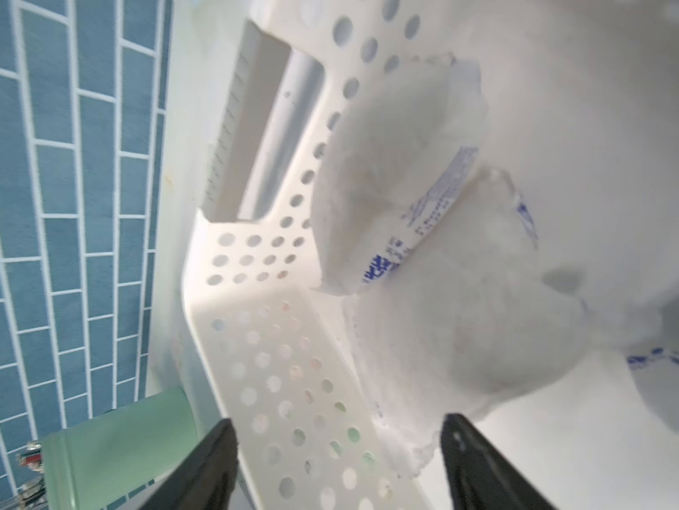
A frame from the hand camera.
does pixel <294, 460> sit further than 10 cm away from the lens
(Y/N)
Y

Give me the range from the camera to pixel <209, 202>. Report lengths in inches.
5.8 in

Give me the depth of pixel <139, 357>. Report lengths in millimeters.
609 mm

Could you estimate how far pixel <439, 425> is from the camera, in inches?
3.9 in

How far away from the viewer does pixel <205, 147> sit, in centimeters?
32.1 cm

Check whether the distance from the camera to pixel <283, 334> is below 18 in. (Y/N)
Y

